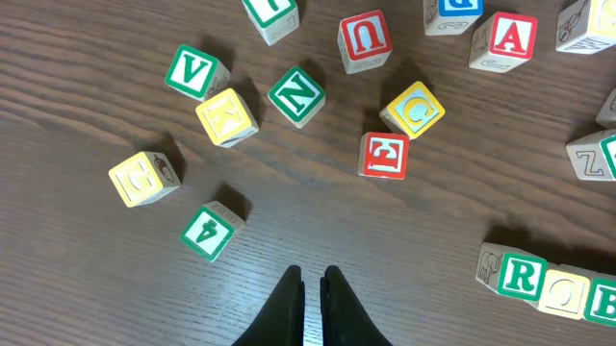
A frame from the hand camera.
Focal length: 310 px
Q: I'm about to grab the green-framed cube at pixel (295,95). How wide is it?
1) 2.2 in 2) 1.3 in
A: 2
